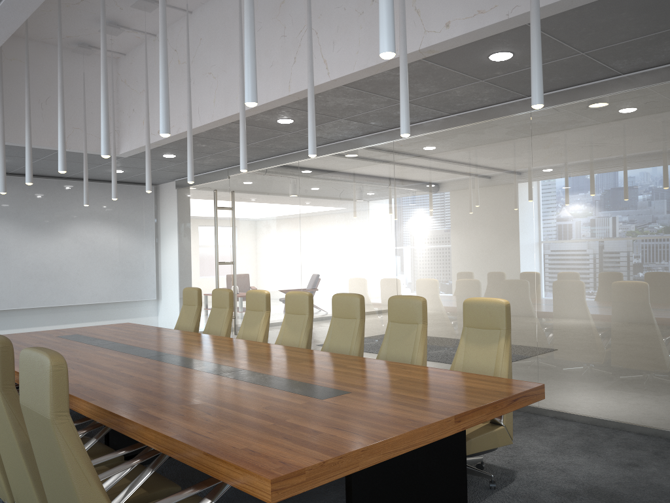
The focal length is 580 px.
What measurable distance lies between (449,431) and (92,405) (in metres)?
2.20

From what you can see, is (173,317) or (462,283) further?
(173,317)

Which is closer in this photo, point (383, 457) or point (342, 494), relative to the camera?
point (383, 457)

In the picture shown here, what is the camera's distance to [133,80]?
8.76 meters

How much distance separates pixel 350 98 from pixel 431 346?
3.28 m

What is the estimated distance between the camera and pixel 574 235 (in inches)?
240

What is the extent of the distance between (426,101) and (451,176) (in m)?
1.10

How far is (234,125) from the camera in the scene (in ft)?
24.4

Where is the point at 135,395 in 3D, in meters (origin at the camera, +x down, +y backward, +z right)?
(0.95, -3.83, -1.32)

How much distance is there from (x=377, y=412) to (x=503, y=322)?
1.95 m

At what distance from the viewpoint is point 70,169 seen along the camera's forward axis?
10604 mm

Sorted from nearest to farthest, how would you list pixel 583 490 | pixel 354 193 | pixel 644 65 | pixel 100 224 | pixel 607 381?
pixel 583 490
pixel 644 65
pixel 607 381
pixel 354 193
pixel 100 224

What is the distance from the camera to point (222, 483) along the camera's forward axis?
281cm

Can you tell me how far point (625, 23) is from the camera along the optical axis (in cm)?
442

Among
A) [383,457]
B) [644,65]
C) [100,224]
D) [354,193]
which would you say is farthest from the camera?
[100,224]

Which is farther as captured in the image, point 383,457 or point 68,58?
point 68,58

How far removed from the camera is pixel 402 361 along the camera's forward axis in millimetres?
5370

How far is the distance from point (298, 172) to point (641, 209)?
5216 mm

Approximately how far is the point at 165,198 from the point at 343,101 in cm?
729

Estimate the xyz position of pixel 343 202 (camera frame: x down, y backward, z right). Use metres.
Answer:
(-0.73, -8.59, 0.12)

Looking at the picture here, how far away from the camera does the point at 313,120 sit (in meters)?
4.83

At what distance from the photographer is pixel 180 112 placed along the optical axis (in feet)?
25.3

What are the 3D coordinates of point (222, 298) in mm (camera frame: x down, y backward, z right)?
(632, -7727, -1494)
